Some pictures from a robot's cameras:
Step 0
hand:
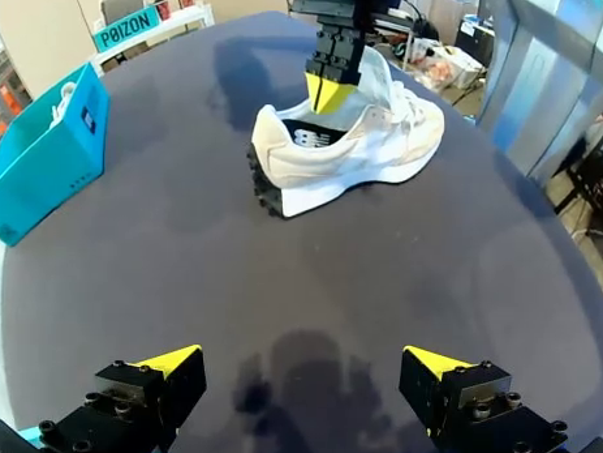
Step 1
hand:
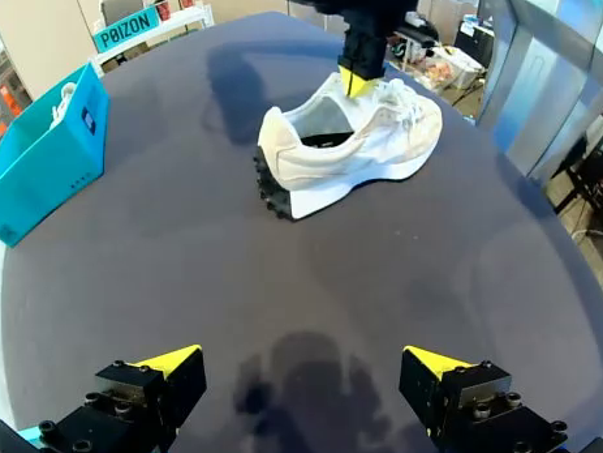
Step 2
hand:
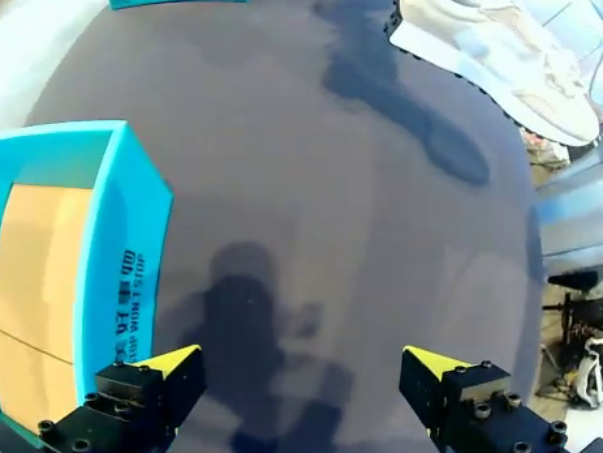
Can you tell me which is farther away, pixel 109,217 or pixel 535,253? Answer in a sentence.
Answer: Between pixel 535,253 and pixel 109,217, the one that lies farther from the camera is pixel 535,253.
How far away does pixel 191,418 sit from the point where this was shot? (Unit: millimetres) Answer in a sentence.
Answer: In this image, the depth of pixel 191,418 is roughly 229 mm.
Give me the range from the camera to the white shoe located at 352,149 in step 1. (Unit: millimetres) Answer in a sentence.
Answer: The range from the camera to the white shoe located at 352,149 in step 1 is 267 mm.
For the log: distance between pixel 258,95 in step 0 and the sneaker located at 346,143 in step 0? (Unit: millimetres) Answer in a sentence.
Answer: The direct distance between pixel 258,95 in step 0 and the sneaker located at 346,143 in step 0 works out to 293 mm.
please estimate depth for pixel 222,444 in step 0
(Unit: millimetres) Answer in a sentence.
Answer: Pixel 222,444 in step 0 is at a depth of 197 mm.
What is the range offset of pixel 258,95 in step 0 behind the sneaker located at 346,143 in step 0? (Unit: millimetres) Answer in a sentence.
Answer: Relative to the camera, pixel 258,95 in step 0 is deeper than the sneaker located at 346,143 in step 0 by 210 mm.
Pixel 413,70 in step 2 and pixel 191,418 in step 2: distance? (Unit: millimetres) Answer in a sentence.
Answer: Pixel 191,418 in step 2 lies at a distance from pixel 413,70 in step 2 of about 620 mm.
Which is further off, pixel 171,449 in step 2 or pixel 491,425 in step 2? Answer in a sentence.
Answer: Of the two, pixel 171,449 in step 2 and pixel 491,425 in step 2, the farther is pixel 171,449 in step 2.
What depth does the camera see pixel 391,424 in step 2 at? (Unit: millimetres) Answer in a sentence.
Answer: Pixel 391,424 in step 2 is at a depth of 268 mm.
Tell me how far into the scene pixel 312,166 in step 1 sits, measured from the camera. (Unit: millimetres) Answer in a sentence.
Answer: Pixel 312,166 in step 1 is at a depth of 270 mm.
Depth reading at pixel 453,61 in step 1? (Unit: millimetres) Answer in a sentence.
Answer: The distance between the lens and pixel 453,61 in step 1 is 1694 mm.
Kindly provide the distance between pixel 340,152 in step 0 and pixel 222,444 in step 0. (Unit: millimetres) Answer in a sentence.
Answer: Pixel 340,152 in step 0 and pixel 222,444 in step 0 sit about 313 mm from each other.
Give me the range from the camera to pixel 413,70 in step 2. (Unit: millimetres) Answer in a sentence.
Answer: Pixel 413,70 in step 2 lies at roughly 419 mm from the camera.
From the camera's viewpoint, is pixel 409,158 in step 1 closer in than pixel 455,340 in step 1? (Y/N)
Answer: N.
